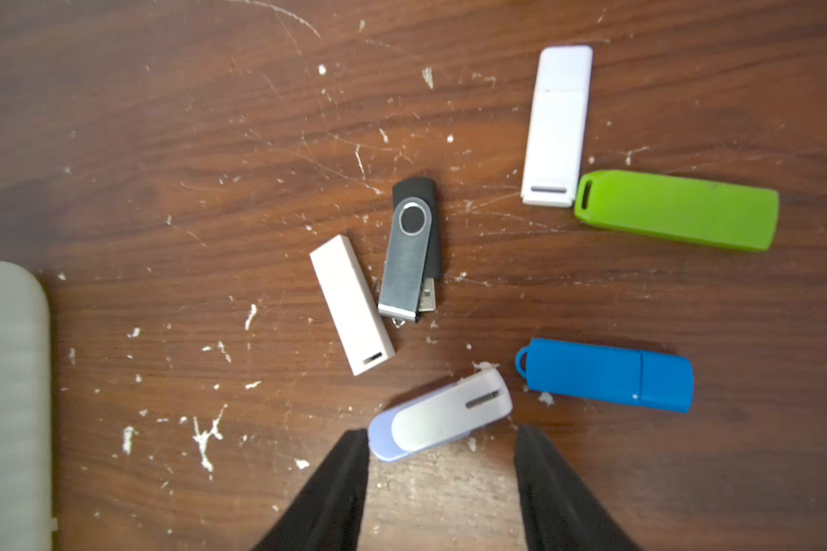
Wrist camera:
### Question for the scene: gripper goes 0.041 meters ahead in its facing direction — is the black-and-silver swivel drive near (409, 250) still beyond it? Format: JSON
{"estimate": true}

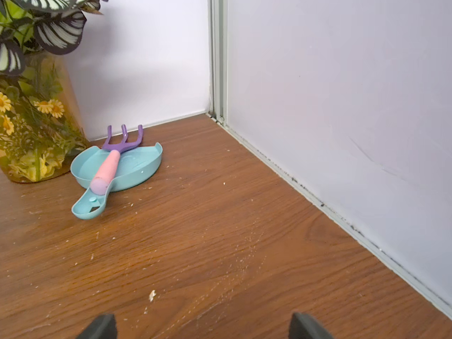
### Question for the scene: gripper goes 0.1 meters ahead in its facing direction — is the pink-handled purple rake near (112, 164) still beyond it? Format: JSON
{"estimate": true}

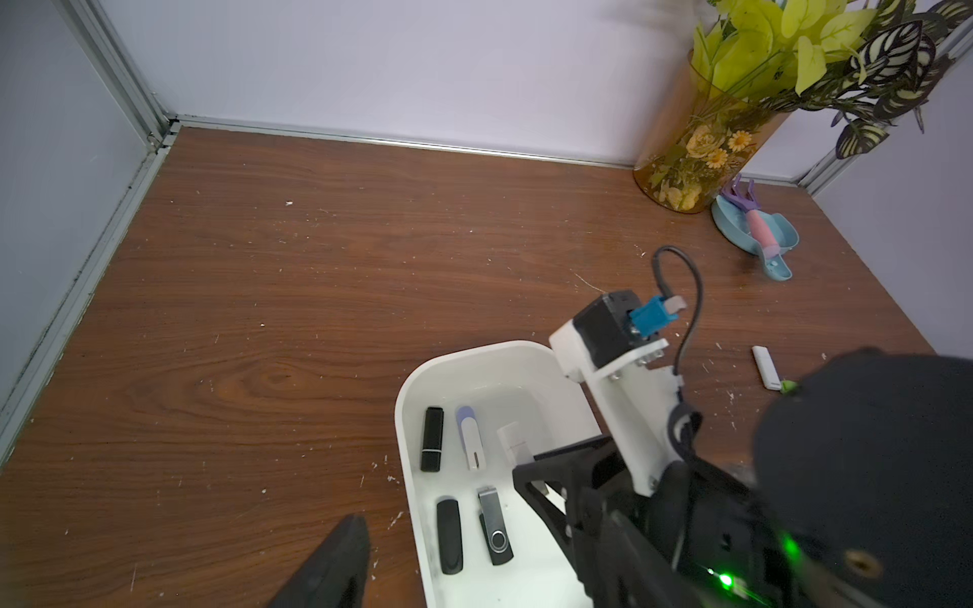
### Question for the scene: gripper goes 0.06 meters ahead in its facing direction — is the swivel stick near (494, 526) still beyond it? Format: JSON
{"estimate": true}

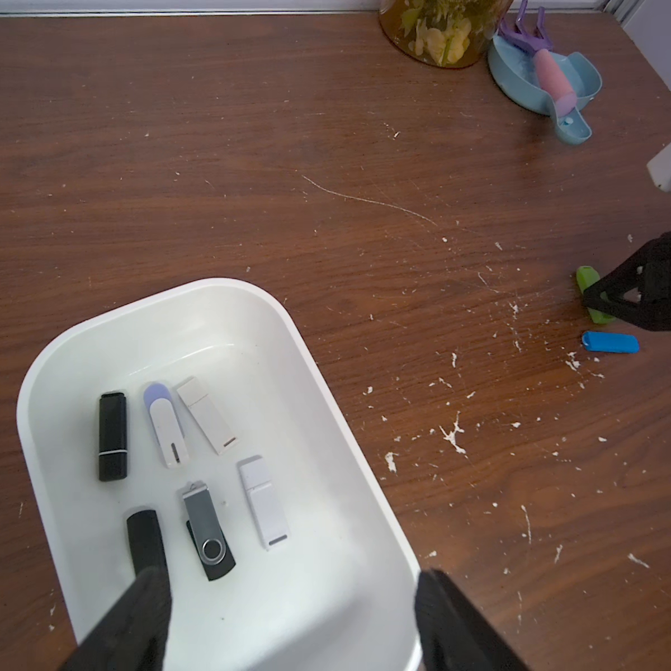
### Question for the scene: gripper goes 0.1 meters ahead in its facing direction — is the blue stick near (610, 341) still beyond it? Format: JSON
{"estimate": true}

